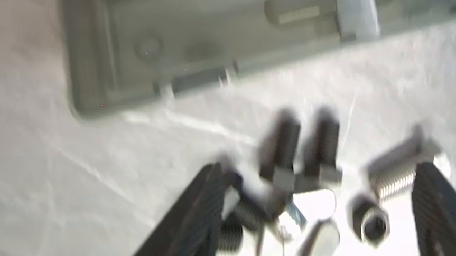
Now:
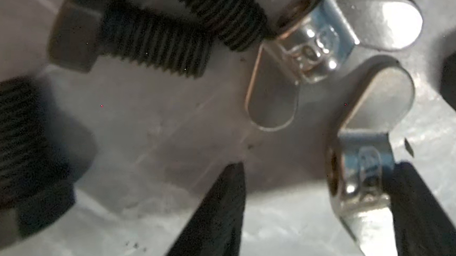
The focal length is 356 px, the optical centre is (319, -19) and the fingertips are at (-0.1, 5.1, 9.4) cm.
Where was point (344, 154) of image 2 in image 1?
out of view
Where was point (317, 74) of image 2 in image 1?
[292, 238]
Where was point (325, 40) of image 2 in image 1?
[294, 220]
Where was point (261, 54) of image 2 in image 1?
[265, 232]
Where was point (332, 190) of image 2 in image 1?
out of view
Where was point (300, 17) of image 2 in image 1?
[281, 211]
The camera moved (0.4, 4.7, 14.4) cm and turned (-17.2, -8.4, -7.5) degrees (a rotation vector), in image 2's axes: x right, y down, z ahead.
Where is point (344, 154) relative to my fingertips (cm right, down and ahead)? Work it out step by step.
Match in image 1: out of view, so can't triangulate
Depth by eye ≈ 10.2 cm
Right of the camera ≈ 0.7 cm
Down from the camera ≈ 4.6 cm
From the fingertips = (right, down, depth) - fingertips = (0.7, 4.6, 10.2) - (-0.1, 5.1, 9.4) = (0.8, -0.5, 0.8) cm
Would the fingertips close on that exact spot? maybe
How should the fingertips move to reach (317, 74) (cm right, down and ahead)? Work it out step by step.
Match in image 1: (292, 238)
Lens distortion: small, but non-square pixels can throw off triangulation
Depth by eye ≈ 9.2 cm
Right of the camera ≈ -0.1 cm
Down from the camera ≈ 2.2 cm
From the fingertips = (right, down, depth) - fingertips = (-0.1, 2.2, 9.2) - (-0.1, 5.1, 9.4) = (0.0, -2.9, -0.2) cm
Would the fingertips close on that exact spot? no
